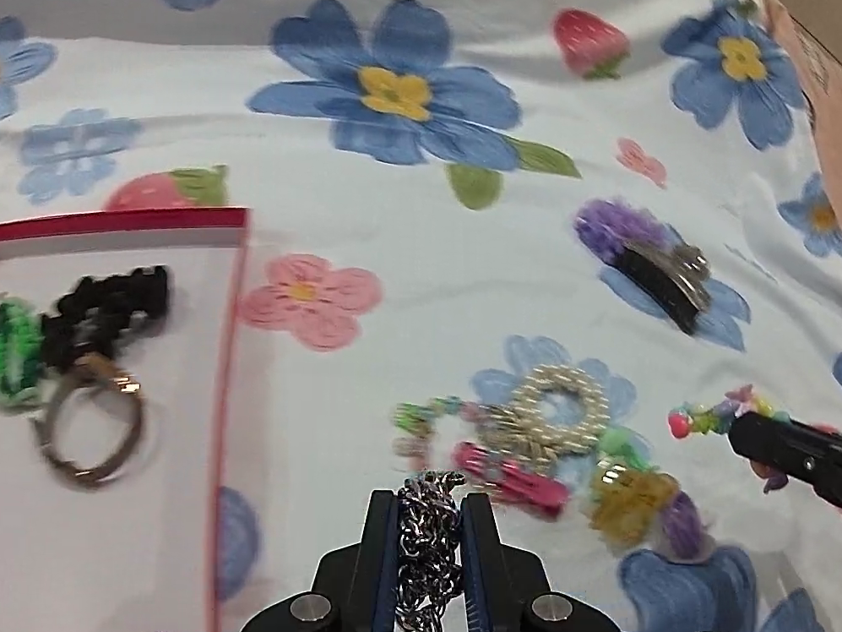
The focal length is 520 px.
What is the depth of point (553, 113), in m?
0.549
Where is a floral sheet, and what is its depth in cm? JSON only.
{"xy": [411, 54], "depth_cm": 49.5}
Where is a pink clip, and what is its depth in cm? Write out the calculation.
Pixel: (543, 493)
Edge pixels: (453, 456), (563, 505)
Size in pixels = √((563 - 453)² + (505 - 456)²) = 120 px
Physical size ≈ 5.8 cm
Distance from the camera = focal length · physical size / size in pixels = 520 · 5.8 / 120 = 25.1 cm
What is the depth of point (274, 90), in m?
0.421
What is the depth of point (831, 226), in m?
0.527
